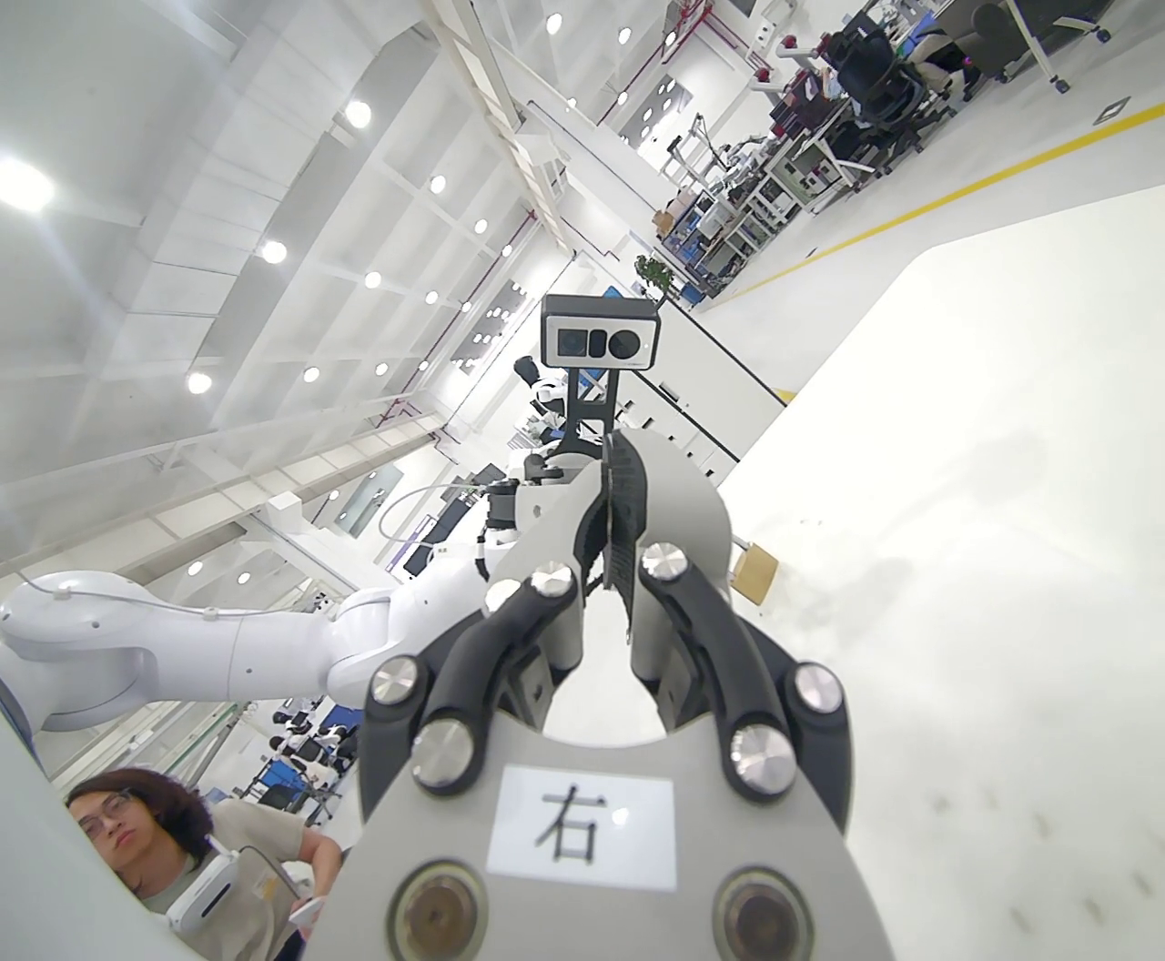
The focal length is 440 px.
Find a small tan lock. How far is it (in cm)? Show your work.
Pixel: (754, 575)
Edges: (743, 596), (766, 550)
Size in the image = √((766 - 743)² + (596 - 550)²) = 51 px
Real size ≈ 4.6 cm
Depth = focal length · real size / size in the image = 440 · 4.6 / 51 = 39.7 cm
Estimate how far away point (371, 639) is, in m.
0.437
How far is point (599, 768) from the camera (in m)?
0.063
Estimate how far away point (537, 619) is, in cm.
8.6
